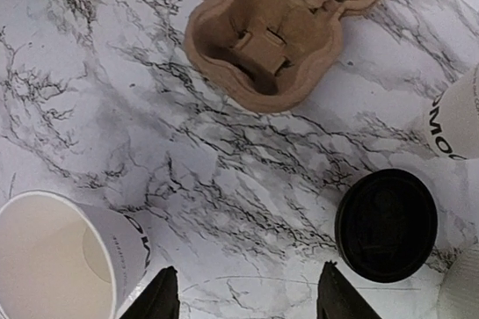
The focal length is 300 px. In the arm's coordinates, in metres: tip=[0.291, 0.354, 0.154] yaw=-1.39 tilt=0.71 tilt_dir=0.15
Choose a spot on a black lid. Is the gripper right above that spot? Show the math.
Black lid: at (386, 226)
Going straight down, the gripper lands at: (242, 239)
Gap right in the image ~ 0.118 m
Gap up in the image ~ 0.004 m
Image right, in the arm's axes = (cos(yaw), sin(yaw)) = (cos(-1.39), sin(-1.39)) = (0.180, -0.984)
Image up, in the arm's axes = (-sin(yaw), cos(yaw)) = (0.984, 0.180)
Move = gap right * image right + gap up * image up = 0.118 * (0.180, -0.984) + 0.004 * (0.984, 0.180) = (0.025, -0.115) m
Target = tip + move = (0.291, 0.354) + (0.025, -0.115) = (0.316, 0.239) m
Distance to move = sqrt(0.025**2 + (-0.115)**2) = 0.118 m
Lined up (within 0.02 m)? 0.118 >= 0.02, so no
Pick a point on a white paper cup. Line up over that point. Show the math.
White paper cup: at (42, 242)
Going straight down, the gripper lands at: (242, 239)
Gap right in the image ~ -0.136 m
Gap up in the image ~ -0.005 m
Image right, in the arm's axes = (cos(yaw), sin(yaw)) = (cos(-1.39), sin(-1.39)) = (0.180, -0.984)
Image up, in the arm's axes = (-sin(yaw), cos(yaw)) = (0.984, 0.180)
Move = gap right * image right + gap up * image up = -0.136 * (0.180, -0.984) + (-0.005) * (0.984, 0.180) = (-0.029, 0.133) m
Target = tip + move = (0.291, 0.354) + (-0.029, 0.133) = (0.262, 0.487) m
Distance to move = sqrt((-0.029)**2 + 0.133**2) = 0.136 m
Lined up before the move (within 0.02 m)? 0.136 >= 0.02, so no
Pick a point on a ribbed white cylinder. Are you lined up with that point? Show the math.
Ribbed white cylinder: at (477, 283)
Going straight down, the gripper lands at: (242, 239)
Gap right in the image ~ 0.197 m
Gap up in the image ~ -0.057 m
Image right, in the arm's axes = (cos(yaw), sin(yaw)) = (cos(-1.39), sin(-1.39)) = (0.180, -0.984)
Image up, in the arm's axes = (-sin(yaw), cos(yaw)) = (0.984, 0.180)
Move = gap right * image right + gap up * image up = 0.197 * (0.180, -0.984) + (-0.057) * (0.984, 0.180) = (-0.021, -0.204) m
Target = tip + move = (0.291, 0.354) + (-0.021, -0.204) = (0.270, 0.150) m
Distance to move = sqrt((-0.021)**2 + (-0.204)**2) = 0.205 m
Lined up (within 0.02 m)? 0.205 >= 0.02, so no
